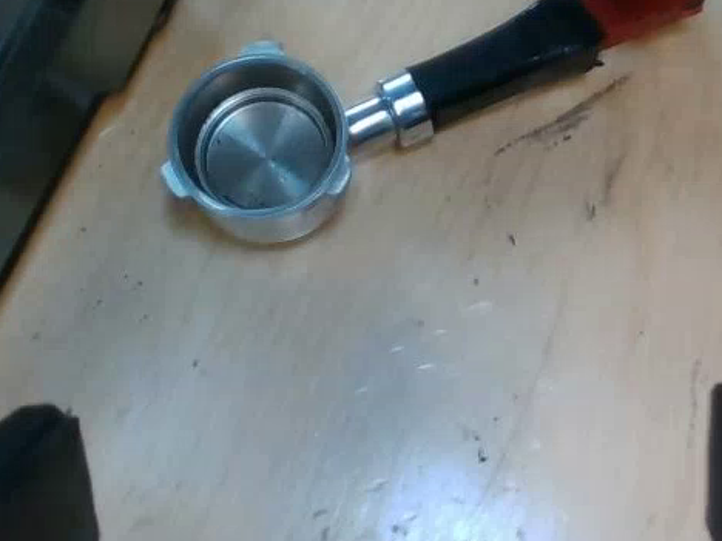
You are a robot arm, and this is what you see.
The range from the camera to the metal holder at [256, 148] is thirty-three centimetres.
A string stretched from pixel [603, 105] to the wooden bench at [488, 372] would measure twelve centimetres.
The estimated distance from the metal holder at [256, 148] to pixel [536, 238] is ten centimetres.
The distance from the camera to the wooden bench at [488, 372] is thirty-two centimetres.
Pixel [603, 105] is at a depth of thirty-five centimetres.
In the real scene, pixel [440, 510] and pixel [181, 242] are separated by thirteen centimetres, point to point.
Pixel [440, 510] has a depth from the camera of thirty centimetres.
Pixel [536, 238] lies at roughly thirty-four centimetres from the camera.
